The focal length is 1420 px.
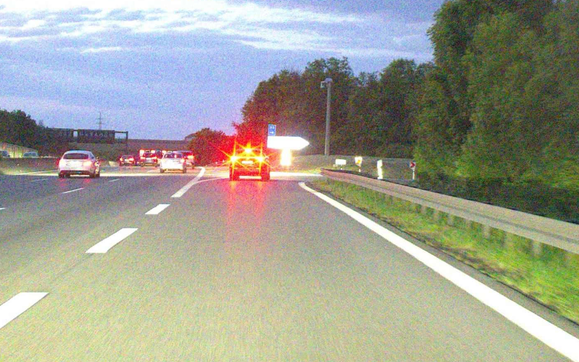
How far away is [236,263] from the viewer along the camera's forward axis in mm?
18439

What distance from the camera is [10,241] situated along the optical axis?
2233 cm

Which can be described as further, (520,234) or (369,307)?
(520,234)

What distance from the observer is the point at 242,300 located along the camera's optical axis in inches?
553

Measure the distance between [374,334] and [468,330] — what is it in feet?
2.84

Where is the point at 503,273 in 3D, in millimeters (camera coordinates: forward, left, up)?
(17353, -2611, -1124)

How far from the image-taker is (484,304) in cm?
1371

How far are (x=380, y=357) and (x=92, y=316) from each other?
3.45m

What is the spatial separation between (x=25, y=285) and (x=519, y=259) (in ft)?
21.5

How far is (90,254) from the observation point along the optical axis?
19630mm

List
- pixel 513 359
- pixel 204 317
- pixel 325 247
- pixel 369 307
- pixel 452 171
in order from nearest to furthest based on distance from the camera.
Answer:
pixel 513 359 < pixel 204 317 < pixel 369 307 < pixel 325 247 < pixel 452 171

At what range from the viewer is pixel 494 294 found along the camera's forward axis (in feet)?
48.0

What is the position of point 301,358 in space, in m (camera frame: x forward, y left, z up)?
(10.16, -0.09, -1.26)

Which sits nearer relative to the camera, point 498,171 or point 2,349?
point 2,349

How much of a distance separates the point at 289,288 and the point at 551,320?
3.67 meters

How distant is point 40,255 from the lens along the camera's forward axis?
1965 centimetres

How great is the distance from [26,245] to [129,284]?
20.7 ft

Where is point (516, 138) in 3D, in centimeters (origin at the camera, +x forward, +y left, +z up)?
(3879, -620, 114)

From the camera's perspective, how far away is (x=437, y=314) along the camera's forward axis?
1289 cm

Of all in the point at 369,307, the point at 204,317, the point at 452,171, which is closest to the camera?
the point at 204,317

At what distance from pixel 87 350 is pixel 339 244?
38.7ft

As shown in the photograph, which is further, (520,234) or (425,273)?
(520,234)

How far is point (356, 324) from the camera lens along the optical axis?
12149 mm
